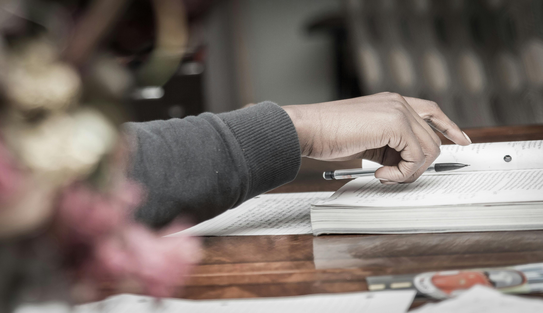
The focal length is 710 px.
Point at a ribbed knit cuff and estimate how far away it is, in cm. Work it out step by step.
Position in the image: (265, 144)
Opposite edges: (252, 106), (279, 185)
Apparent size = √((279 − 252)² + (185 − 106)²) = 83 px
Actual size ≈ 7.6 cm
Depth = focal length × actual size / apparent size = 710 × 7.6 / 83 = 65.0 cm
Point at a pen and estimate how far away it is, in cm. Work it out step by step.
Position in the image: (372, 170)
Opposite edges: (322, 175), (468, 165)
Apparent size = √((468 − 322)² + (175 − 165)²) = 146 px
Actual size ≈ 14.6 cm
Depth = focal length × actual size / apparent size = 710 × 14.6 / 146 = 71.0 cm
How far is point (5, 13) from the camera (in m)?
0.330
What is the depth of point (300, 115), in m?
0.665
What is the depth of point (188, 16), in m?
0.334
